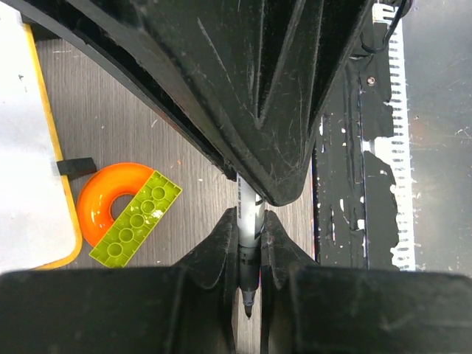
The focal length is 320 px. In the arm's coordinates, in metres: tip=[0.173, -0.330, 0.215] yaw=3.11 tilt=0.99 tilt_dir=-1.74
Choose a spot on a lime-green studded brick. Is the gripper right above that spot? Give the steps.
Lime-green studded brick: pixel (137, 220)
Spot straight below the gripper: (214, 214)
Offset right in the picture ≈ -0.074 m
Offset up in the picture ≈ -0.004 m
Picture right, in the arm's axes = (cos(yaw), sin(yaw)) = (cos(3.11), sin(3.11)) = (-1.000, 0.032)
Picture up, in the arm's axes = (-sin(yaw), cos(yaw)) = (-0.032, -1.000)
Move = offset right × picture right + offset up × picture up = -0.074 × (-1.000, 0.032) + (-0.004) × (-0.032, -1.000) = (0.074, 0.002) m
New position = tip + move = (0.173, -0.330) + (0.074, 0.002) = (0.247, -0.328) m
Distance to move = √(0.074² + 0.002²) = 0.074 m
Lined up (within 0.02 m)? 0.074 ≥ 0.02, so no
